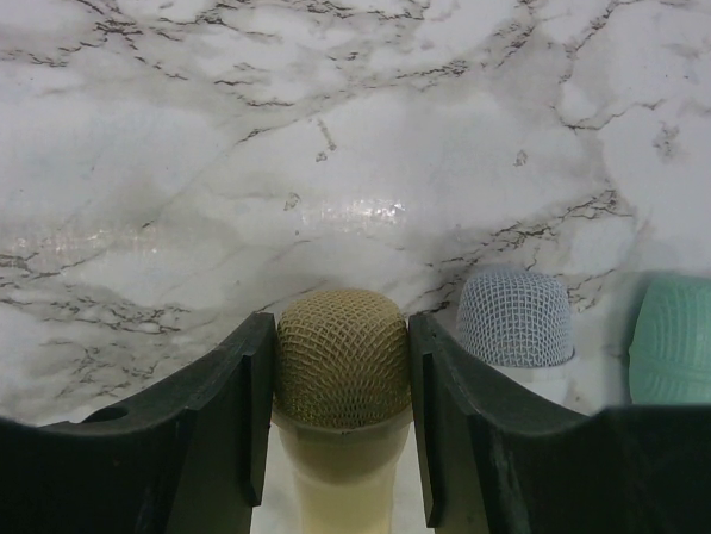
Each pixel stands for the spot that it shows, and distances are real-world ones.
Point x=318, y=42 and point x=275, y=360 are 124 millimetres apart.
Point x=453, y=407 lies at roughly 82 millimetres from the camera.
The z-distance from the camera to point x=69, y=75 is 166 millimetres.
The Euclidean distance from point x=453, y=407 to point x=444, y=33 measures 165 millimetres.
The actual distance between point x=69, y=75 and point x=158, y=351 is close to 105 millimetres.
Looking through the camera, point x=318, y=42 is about 182 millimetres away.
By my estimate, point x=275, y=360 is 136 millimetres from the camera.
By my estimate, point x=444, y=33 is 192 millimetres from the camera.
